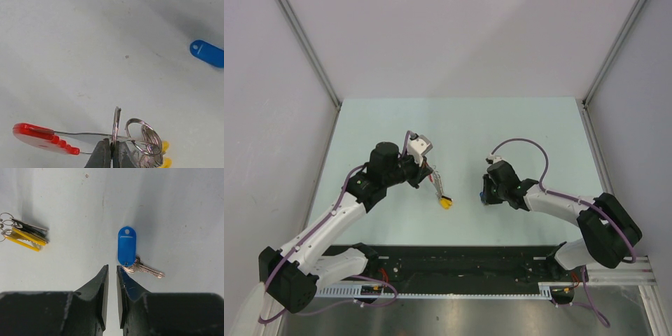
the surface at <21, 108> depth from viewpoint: 35.5 centimetres
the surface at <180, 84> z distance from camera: 36.9 centimetres
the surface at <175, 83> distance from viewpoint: 36.9 centimetres
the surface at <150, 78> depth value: 37.0 centimetres
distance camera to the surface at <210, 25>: 39.3 centimetres
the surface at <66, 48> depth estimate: 38.0 centimetres
